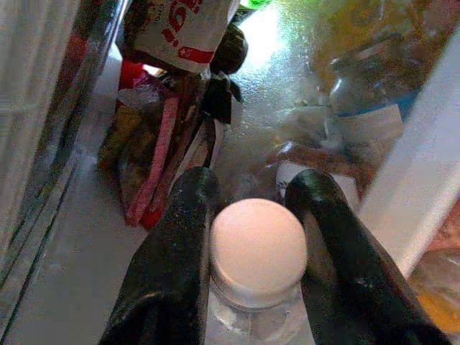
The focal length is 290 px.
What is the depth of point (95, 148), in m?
0.447
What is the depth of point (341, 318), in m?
0.062
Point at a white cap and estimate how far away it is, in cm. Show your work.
Pixel: (257, 237)
Endpoints: (258, 199), (258, 307)
Size in the image = 307 − 199 = 108 px
Physical size ≈ 2.8 cm
Depth = focal length × physical size ÷ size in the image = 290 × 2.8 ÷ 108 = 7.5 cm
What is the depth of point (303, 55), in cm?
32.9
